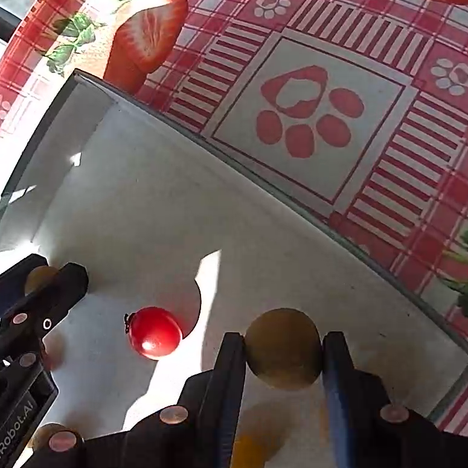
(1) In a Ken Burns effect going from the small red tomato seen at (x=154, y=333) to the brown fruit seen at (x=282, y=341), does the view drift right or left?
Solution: Right.
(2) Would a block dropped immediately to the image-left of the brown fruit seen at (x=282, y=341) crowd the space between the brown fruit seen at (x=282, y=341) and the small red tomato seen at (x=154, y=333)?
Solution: Yes.
